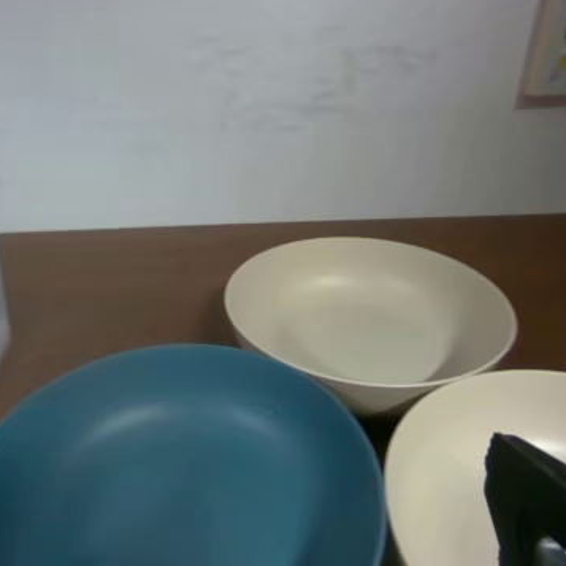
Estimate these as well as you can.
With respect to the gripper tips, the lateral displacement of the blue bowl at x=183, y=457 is 0.8 inches to the left.
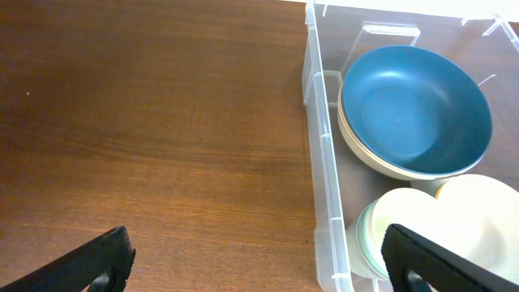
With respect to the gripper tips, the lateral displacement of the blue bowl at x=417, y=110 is 9.6 inches to the right.
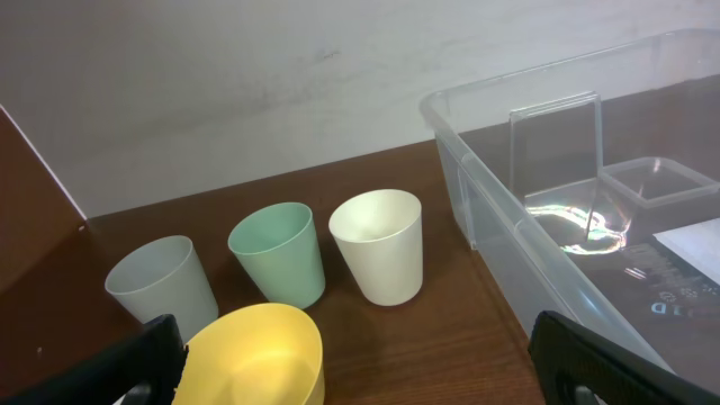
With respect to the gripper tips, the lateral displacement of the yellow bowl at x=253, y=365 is 3.4 inches to the left.
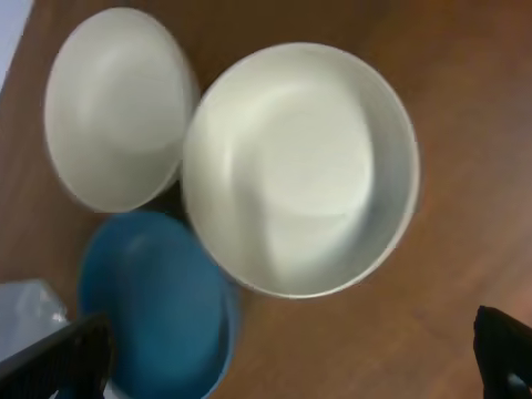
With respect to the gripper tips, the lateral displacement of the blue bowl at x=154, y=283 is 6.0 inches to the left.
